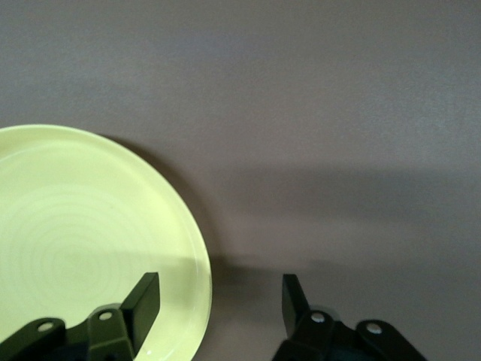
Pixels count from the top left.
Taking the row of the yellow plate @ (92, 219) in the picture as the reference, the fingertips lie below it.
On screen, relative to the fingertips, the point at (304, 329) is lower.
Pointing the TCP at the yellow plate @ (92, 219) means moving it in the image up.
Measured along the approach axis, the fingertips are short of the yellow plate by 0.8 in.
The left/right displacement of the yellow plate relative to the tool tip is 3.2 in to the left.
